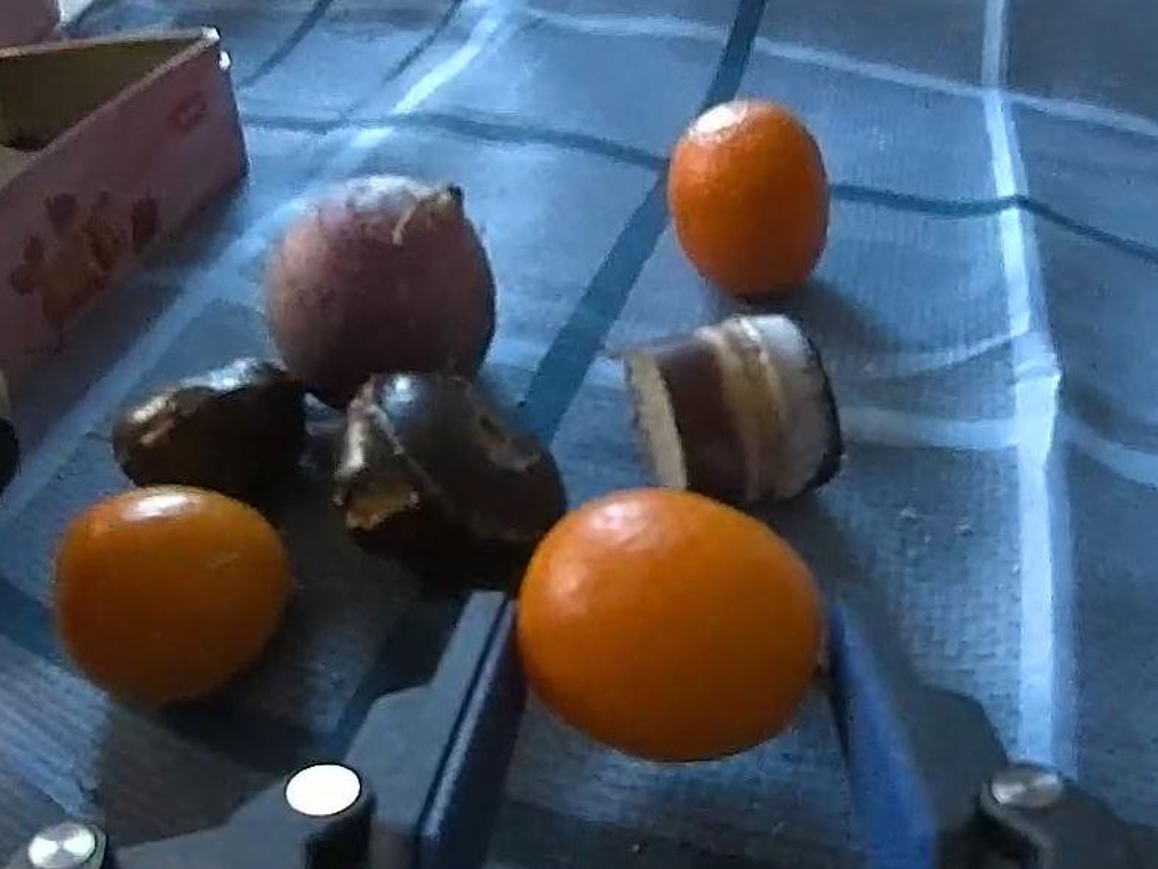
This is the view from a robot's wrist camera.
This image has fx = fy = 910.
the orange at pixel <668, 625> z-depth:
0.103 metres
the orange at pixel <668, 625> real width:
0.039 metres
